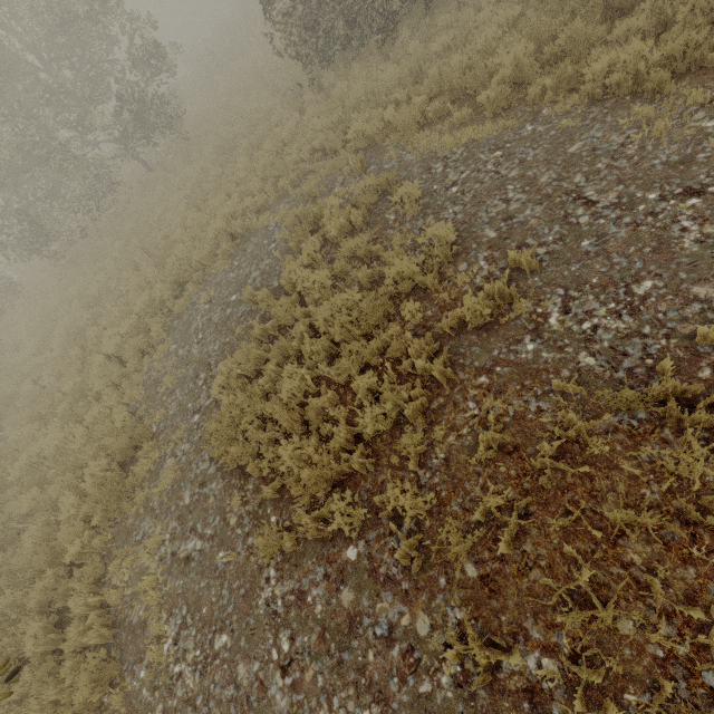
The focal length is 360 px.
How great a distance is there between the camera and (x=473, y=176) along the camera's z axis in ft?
23.1

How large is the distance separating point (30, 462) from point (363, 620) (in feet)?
32.8

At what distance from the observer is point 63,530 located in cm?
713

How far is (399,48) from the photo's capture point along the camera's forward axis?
11.6 m

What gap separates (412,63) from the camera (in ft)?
32.9

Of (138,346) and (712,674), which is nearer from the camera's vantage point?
(712,674)

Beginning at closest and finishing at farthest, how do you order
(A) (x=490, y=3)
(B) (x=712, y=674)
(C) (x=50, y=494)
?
(B) (x=712, y=674), (C) (x=50, y=494), (A) (x=490, y=3)

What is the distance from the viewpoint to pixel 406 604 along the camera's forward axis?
3.91 meters

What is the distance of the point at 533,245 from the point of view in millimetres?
5117

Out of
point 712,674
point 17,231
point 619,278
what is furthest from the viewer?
point 17,231

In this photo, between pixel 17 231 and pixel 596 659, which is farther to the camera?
pixel 17 231

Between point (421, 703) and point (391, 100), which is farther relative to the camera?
point (391, 100)

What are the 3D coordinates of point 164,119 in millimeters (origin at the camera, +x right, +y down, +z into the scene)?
(-9105, -11216, 16891)

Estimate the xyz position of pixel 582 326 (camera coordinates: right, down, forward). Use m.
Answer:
(2.85, -0.39, 4.51)

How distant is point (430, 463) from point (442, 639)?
178 cm

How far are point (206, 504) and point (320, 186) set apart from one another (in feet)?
28.0

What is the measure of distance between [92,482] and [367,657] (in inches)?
285

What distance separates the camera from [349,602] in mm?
4203

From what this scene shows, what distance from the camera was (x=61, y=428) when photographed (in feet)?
33.2

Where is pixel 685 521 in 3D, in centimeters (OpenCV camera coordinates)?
(293, 147, 318)

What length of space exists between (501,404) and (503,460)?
0.71m

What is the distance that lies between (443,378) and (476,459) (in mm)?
1171

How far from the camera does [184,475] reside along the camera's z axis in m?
6.77
